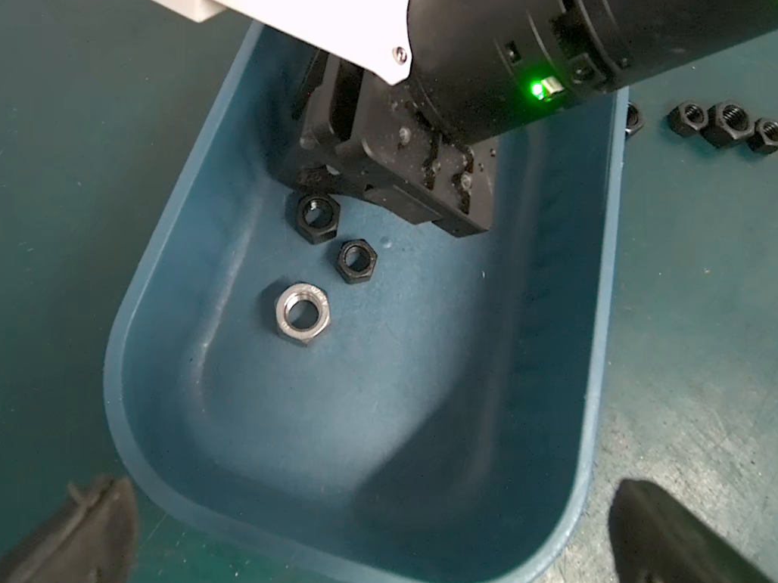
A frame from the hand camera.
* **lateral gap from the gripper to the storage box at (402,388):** Right by 1.3 cm.
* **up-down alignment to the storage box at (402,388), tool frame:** Down by 7.7 cm.
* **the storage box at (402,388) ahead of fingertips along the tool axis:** 10.9 cm.
